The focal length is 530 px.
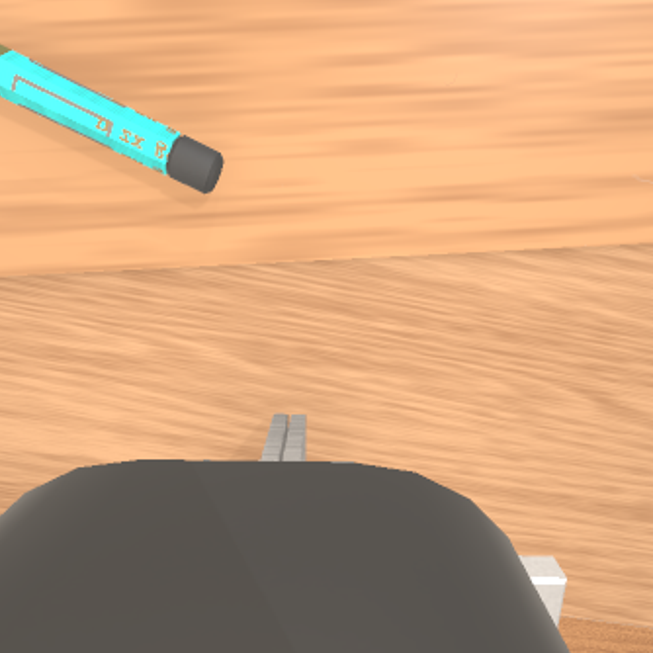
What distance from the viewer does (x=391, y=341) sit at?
0.137 metres

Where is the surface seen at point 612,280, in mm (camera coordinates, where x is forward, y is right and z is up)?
(135, 73, 11)

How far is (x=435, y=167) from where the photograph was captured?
0.411 feet

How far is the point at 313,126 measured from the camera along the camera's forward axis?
0.123 m

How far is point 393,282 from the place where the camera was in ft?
0.439

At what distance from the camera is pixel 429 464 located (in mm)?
145

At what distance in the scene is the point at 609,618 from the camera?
6.28 inches

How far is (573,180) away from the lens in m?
0.127

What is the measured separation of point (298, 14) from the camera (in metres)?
0.118

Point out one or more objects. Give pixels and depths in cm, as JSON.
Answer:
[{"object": "pencil", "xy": [0, 71], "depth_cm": 11.1}]
